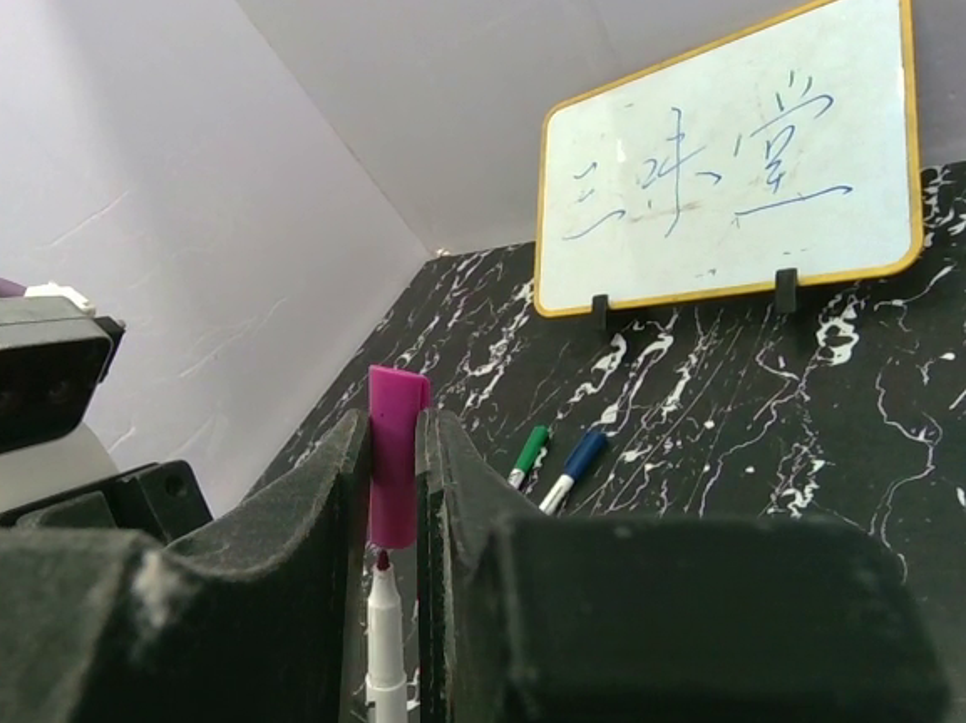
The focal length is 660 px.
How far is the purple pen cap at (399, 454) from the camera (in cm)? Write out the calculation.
Real size ≈ 4.1 cm
Opposite edges: (399, 370), (399, 548)
Size in pixels = 548 - 370 = 178 px
Distance = focal length · real size / size in pixels = 660 · 4.1 / 178 = 15.2 cm
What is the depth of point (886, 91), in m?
0.43
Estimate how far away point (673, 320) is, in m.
0.53
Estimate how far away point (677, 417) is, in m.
0.46
